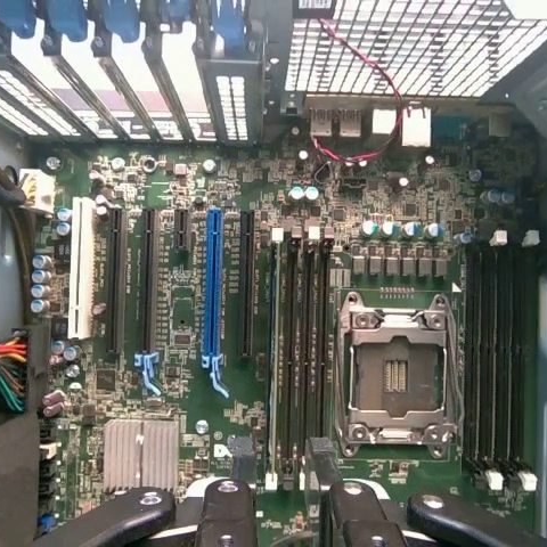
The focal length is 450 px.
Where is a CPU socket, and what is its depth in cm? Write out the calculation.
Pixel: (398, 377)
Edge pixels: (395, 308), (395, 443)
Size in pixels = 443 - 308 = 135 px
True size ≈ 8.4 cm
Distance = focal length * true size / size in pixels = 450 * 8.4 / 135 = 28.0 cm
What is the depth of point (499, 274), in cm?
28.4
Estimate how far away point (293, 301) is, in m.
0.284
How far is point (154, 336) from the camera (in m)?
0.283
